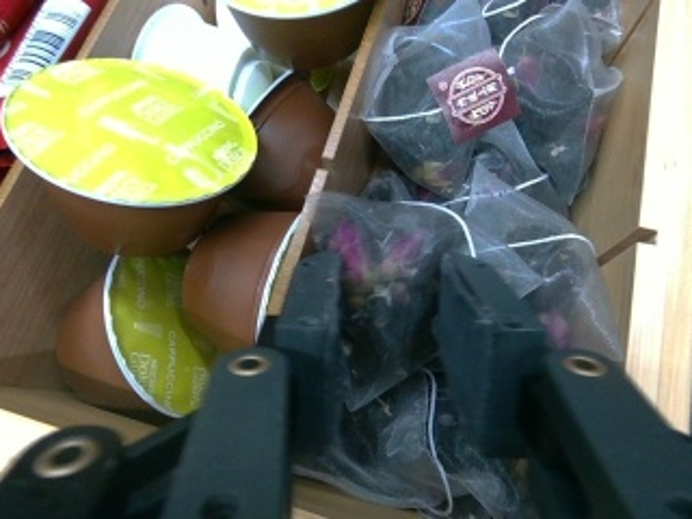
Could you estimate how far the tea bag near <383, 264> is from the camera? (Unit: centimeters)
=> The tea bag near <383, 264> sits about 10 cm away.
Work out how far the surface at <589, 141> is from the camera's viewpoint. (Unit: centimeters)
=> 13 cm.
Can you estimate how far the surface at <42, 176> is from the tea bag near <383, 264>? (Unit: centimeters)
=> Roughly 7 cm.
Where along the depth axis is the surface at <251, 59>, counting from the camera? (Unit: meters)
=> It's roughly 0.15 m from the lens.
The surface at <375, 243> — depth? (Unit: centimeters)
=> Estimated at 10 cm.
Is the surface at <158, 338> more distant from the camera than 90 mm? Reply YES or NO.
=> YES.
